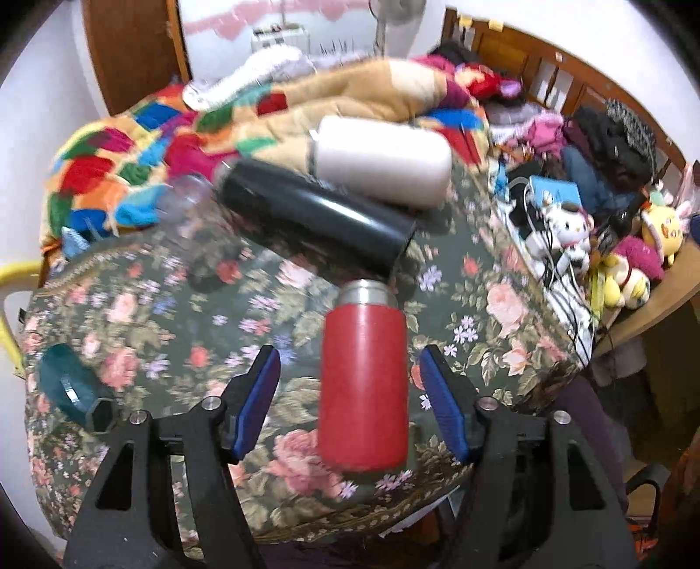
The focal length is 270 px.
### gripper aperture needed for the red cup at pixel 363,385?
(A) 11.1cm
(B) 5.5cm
B

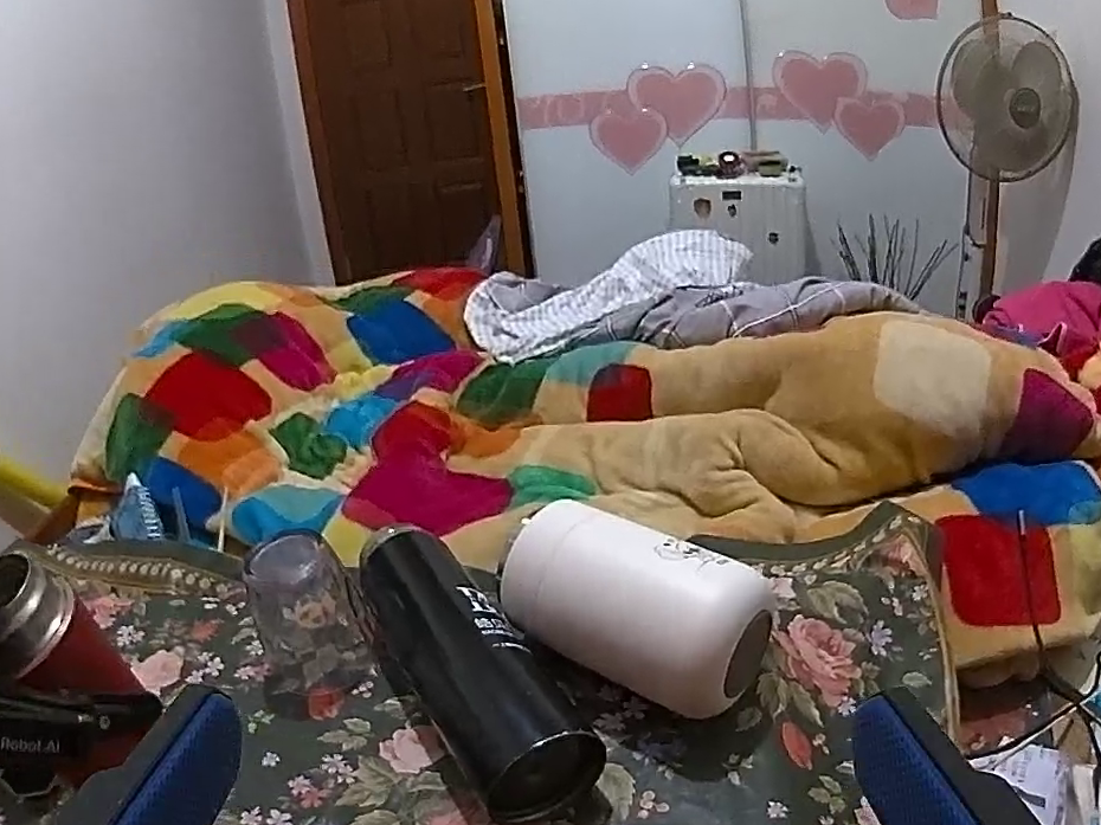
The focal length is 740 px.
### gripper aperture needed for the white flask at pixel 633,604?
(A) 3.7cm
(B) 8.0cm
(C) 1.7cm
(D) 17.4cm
B

